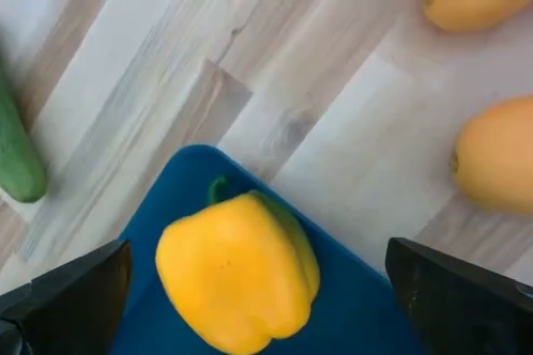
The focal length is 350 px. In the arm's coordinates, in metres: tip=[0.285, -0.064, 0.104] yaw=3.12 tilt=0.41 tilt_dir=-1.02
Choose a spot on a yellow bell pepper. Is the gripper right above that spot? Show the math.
Yellow bell pepper: at (241, 268)
Spot straight below the gripper: (276, 236)
Offset right in the image ≈ -0.015 m
Offset up in the image ≈ -0.014 m
Image right, in the arm's axes = (cos(yaw), sin(yaw)) = (cos(3.12), sin(3.12)) = (-1.000, 0.022)
Image up, in the arm's axes = (-sin(yaw), cos(yaw)) = (-0.022, -1.000)
Move = offset right × image right + offset up × image up = -0.015 × (-1.000, 0.022) + (-0.014) × (-0.022, -1.000) = (0.015, 0.014) m
Target = tip + move = (0.285, -0.064) + (0.015, 0.014) = (0.300, -0.050) m
Length of the move = √(0.015² + 0.014²) = 0.021 m
Lined up (within 0.02 m)? 0.021 ≥ 0.02, so no
